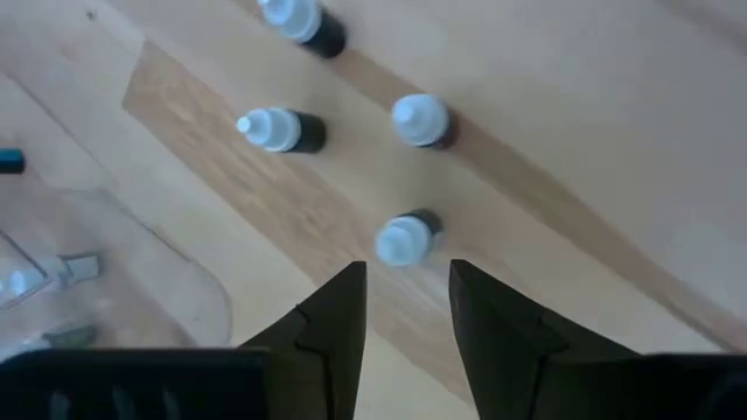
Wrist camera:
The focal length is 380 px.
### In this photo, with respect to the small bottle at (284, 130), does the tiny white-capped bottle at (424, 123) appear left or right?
Right

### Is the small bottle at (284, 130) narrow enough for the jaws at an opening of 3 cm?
Yes

